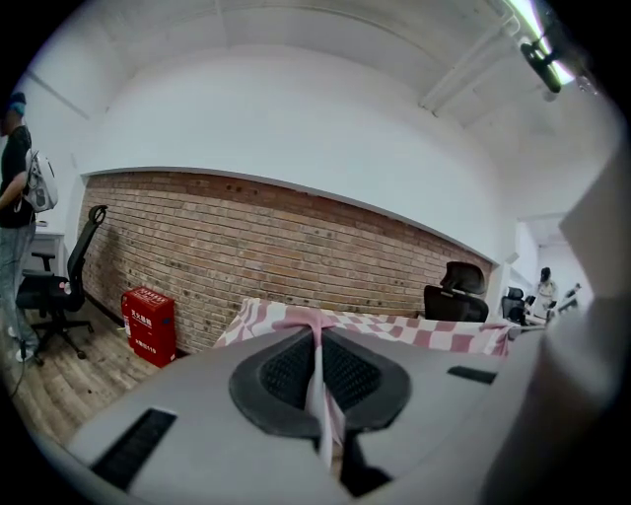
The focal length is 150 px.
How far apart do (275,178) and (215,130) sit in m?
0.58

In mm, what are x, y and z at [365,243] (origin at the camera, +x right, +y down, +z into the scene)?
(360, -68, 1031)

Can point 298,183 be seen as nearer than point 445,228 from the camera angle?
Yes

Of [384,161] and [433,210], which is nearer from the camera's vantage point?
[384,161]

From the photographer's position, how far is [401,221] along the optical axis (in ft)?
3.30

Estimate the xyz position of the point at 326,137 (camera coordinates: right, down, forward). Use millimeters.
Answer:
(79, -755, 832)

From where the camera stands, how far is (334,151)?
2.768 ft

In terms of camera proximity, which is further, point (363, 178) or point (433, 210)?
point (433, 210)

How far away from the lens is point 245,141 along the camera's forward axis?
756 mm

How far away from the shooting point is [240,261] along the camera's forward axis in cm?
90.6

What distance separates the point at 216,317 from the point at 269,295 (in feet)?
1.40

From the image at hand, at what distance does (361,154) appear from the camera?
0.87 meters

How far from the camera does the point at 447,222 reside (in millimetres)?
1011

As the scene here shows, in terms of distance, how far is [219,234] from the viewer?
34.70 inches

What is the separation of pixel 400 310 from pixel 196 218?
1.70 metres

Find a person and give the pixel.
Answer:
(13, 212)

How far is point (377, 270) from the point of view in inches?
41.37

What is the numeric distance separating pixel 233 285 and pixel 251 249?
276 millimetres
